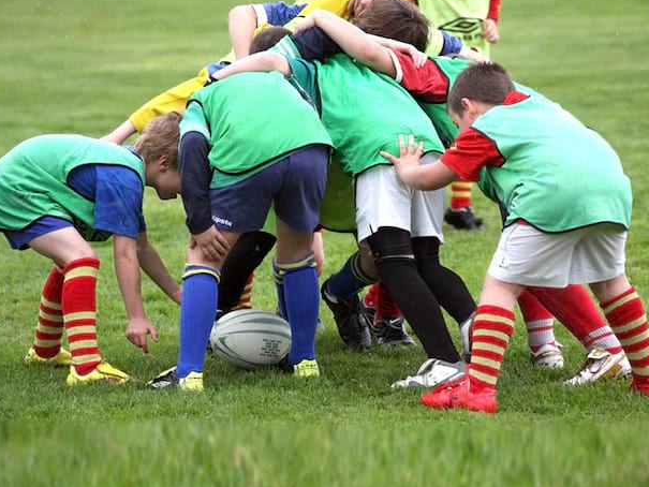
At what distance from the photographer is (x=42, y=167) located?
1093cm

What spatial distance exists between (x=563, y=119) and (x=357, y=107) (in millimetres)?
1515

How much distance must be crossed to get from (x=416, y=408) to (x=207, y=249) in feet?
4.14

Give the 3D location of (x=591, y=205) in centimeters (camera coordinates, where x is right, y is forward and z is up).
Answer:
(104, 923, 15)

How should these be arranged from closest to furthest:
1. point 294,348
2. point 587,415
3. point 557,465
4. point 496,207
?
point 557,465 < point 587,415 < point 294,348 < point 496,207

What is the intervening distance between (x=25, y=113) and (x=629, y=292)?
862 inches

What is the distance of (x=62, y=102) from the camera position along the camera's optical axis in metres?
33.2

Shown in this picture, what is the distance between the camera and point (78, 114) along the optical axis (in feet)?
101

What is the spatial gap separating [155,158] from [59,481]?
4413 mm

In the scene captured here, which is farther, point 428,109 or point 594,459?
point 428,109

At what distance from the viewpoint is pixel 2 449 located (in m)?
7.20

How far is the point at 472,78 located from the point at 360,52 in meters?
0.97

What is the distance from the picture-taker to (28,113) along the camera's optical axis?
31.0m

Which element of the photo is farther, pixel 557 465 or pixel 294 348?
pixel 294 348

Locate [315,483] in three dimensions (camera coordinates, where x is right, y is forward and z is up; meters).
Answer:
(-0.02, 6.57, -0.66)

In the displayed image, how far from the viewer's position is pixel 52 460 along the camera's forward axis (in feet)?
22.9

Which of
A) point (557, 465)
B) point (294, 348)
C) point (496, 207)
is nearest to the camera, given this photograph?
point (557, 465)

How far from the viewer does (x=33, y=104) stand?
32.7m

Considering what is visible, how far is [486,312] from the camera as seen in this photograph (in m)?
9.53

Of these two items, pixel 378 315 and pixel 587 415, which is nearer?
pixel 587 415

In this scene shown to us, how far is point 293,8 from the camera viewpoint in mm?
13804

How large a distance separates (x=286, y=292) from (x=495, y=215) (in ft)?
30.6

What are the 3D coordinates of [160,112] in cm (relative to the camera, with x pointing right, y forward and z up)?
(-85, 1236, 68)
